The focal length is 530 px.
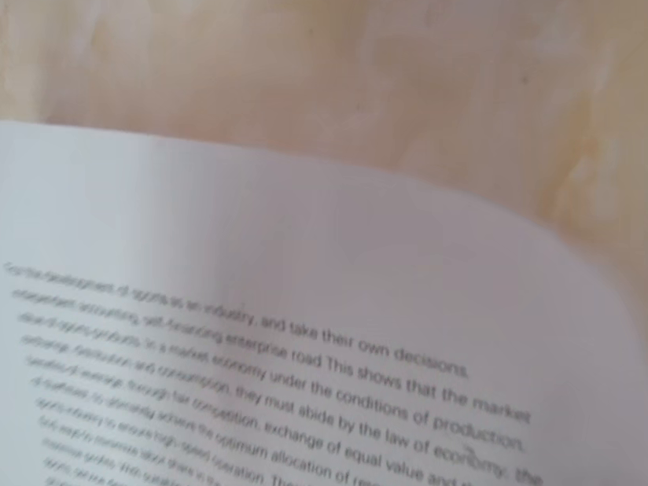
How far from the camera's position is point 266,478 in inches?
5.70

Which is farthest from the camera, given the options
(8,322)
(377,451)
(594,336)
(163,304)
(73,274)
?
(8,322)

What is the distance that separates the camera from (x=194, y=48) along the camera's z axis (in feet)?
0.54

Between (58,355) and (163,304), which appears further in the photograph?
(58,355)

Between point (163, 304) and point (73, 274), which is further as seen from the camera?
point (73, 274)

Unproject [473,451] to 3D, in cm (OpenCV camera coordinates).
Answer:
(3.4, 4.4, 11.1)

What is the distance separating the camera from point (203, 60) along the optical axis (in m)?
0.16

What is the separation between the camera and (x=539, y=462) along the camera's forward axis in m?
0.10

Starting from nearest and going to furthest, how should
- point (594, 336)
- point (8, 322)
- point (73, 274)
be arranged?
point (594, 336), point (73, 274), point (8, 322)

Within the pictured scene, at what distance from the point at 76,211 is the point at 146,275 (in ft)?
0.14

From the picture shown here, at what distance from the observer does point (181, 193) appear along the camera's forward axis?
167mm

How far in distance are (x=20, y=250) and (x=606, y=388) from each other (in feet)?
0.70

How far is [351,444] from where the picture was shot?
12.9 cm

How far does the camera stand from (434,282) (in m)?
0.12

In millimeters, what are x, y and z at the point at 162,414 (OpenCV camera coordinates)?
(-52, 53, 169)

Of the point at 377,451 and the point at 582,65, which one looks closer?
the point at 582,65

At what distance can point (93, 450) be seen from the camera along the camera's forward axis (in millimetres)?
191

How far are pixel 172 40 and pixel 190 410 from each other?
0.340 ft

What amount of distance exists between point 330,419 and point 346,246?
42 mm

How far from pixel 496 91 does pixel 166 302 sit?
0.11 meters

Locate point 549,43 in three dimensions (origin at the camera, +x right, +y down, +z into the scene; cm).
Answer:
(4.4, -3.5, 10.7)

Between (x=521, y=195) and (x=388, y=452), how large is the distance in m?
0.06

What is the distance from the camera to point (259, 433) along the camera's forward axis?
0.480 ft
